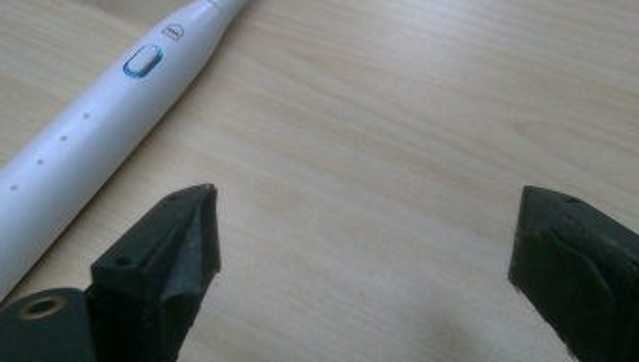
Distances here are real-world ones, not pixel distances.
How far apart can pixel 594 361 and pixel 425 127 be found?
0.344 feet

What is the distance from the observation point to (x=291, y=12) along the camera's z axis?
196mm

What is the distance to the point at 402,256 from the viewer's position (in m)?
0.134

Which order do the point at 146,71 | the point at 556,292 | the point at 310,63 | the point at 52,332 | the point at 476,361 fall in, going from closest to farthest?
the point at 52,332
the point at 556,292
the point at 476,361
the point at 146,71
the point at 310,63

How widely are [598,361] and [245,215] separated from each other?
105 mm

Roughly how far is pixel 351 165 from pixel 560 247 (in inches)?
3.32

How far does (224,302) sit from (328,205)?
1.83 inches

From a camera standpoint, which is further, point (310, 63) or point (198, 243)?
point (310, 63)

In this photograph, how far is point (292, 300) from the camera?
127 mm

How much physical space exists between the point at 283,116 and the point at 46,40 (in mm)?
119

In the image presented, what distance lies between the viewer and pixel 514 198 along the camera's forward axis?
0.144 meters

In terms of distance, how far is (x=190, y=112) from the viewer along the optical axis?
0.166 meters

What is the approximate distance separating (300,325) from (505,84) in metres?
0.128

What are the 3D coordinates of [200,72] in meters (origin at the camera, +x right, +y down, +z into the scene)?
(-0.051, -0.046, 0.176)

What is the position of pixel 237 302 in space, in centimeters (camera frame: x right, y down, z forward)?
(-2.5, 3.7, 12.7)

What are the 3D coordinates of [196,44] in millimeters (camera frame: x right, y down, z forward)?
(-48, -53, 161)

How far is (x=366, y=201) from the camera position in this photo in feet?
0.473

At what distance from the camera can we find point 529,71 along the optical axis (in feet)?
0.575

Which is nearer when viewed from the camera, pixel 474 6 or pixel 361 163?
pixel 361 163

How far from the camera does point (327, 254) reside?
0.135m

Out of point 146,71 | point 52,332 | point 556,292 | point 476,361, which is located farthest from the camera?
point 146,71

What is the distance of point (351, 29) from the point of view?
0.622ft

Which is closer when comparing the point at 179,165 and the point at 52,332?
the point at 52,332
